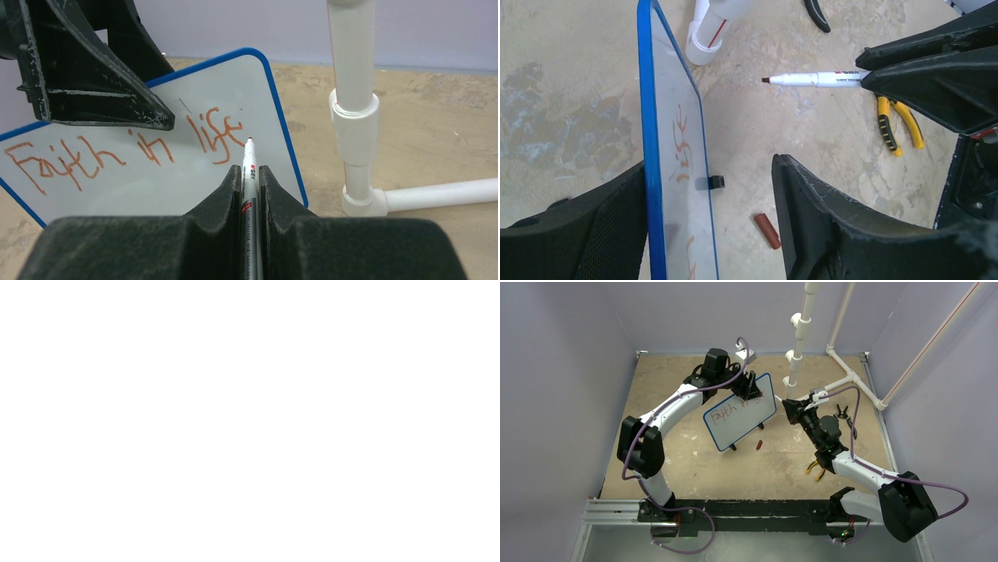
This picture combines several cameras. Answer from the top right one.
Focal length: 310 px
Query: is the white marker located at (815, 79) on the gripper's right side
Yes or no?
Result: yes
Query: How far off is the white marker located at (815, 79) from whoever took this picture?
Result: approximately 18.6 cm
